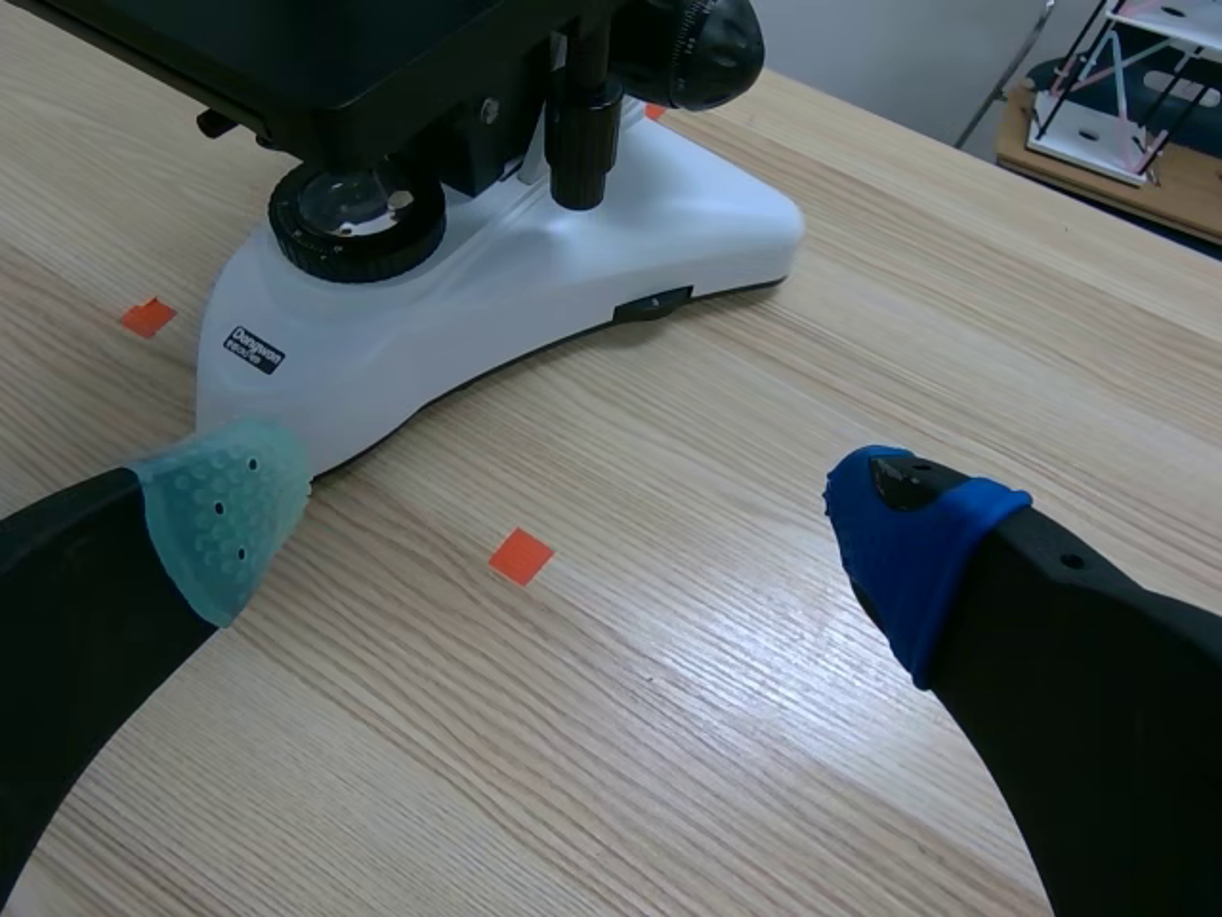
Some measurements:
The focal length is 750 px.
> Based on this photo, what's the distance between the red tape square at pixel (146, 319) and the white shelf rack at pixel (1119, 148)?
1.154 metres
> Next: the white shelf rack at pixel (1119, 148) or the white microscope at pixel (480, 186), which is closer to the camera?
the white microscope
